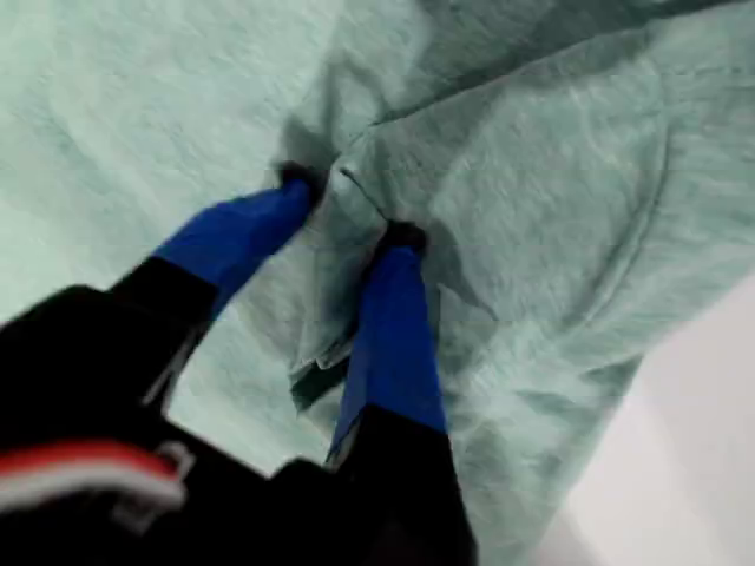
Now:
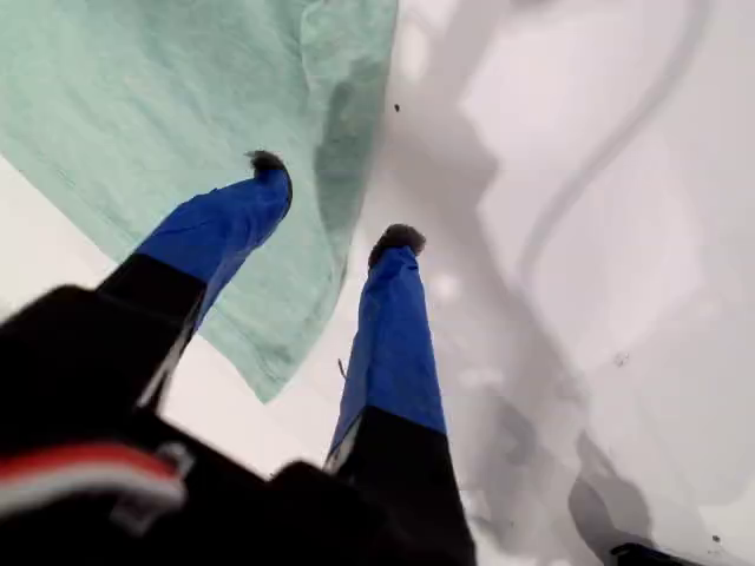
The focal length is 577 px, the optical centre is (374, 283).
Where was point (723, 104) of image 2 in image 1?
out of view
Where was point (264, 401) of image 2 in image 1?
out of view
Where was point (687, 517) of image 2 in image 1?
out of view
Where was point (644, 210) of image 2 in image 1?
out of view
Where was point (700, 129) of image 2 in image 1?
out of view
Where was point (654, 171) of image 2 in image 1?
out of view
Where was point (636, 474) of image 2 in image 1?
out of view
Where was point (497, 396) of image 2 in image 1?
out of view
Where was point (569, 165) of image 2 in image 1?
out of view
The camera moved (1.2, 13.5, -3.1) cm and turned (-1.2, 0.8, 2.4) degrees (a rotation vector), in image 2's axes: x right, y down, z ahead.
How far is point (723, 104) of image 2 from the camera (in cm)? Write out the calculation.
Match in image 1: out of view, so can't triangulate
Depth: about 18.9 cm
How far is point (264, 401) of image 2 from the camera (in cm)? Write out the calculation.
Match in image 1: out of view, so can't triangulate
Depth: about 32.4 cm
